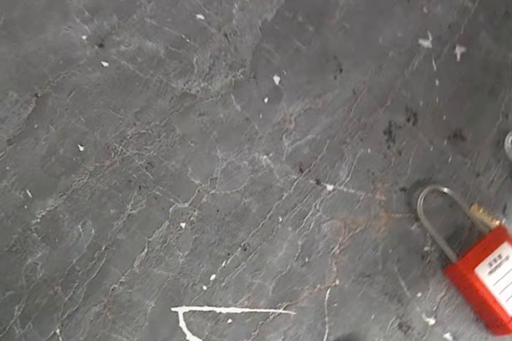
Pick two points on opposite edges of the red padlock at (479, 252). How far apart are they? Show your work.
True size ~ 4.2 cm
Endpoints: (449, 278), (507, 229)
Size in pixels = sqrt((507 - 449)**2 + (278 - 229)**2) = 76 px
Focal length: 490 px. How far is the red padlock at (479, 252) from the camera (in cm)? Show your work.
Depth = focal length * true size / size in pixels = 490 * 4.2 / 76 = 27.1 cm
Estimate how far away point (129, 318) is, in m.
0.276
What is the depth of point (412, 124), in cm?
32.7
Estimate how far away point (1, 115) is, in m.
0.310
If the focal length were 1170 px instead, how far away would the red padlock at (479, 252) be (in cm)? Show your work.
Depth = focal length * true size / size in pixels = 1170 * 4.2 / 76 = 64.7 cm
